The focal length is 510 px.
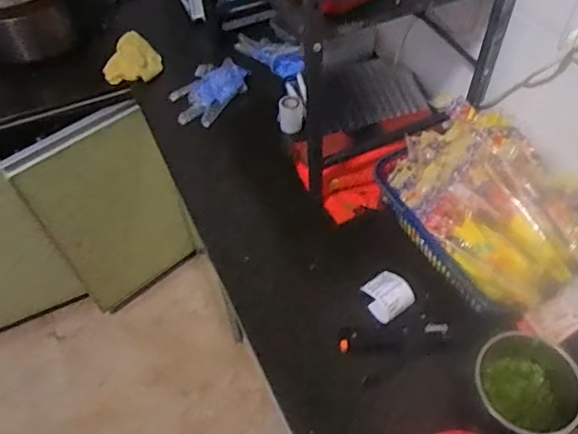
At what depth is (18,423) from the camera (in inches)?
61.00

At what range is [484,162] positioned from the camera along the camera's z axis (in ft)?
2.661

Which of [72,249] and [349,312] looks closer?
[349,312]

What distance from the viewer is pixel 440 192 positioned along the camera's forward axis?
2.711ft

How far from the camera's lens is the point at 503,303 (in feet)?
2.519

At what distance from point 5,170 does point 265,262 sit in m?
0.671

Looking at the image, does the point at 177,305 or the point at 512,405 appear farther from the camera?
the point at 177,305

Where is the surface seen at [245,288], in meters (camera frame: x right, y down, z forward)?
(-0.073, 0.121, 0.872)

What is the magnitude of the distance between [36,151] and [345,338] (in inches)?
33.30

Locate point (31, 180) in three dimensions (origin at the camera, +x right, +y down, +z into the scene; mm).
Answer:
(-605, -86, 1255)

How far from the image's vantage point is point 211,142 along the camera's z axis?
42.40 inches

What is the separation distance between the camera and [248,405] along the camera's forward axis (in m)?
1.518

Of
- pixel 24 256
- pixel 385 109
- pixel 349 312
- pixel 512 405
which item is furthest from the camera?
pixel 24 256

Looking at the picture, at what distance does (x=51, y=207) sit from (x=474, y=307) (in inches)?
42.77

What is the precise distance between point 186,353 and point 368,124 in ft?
3.199

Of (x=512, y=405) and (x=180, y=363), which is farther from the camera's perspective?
(x=180, y=363)

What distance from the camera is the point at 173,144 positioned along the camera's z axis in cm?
108.8

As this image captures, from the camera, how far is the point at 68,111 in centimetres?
118.8

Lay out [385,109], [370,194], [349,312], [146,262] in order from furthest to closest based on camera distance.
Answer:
[146,262] > [385,109] > [370,194] > [349,312]

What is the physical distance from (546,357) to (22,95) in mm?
1232

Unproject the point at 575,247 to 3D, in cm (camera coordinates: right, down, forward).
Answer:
(44.3, 4.6, 75.9)

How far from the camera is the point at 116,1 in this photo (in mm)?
1304

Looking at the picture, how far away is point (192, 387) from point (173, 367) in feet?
0.312
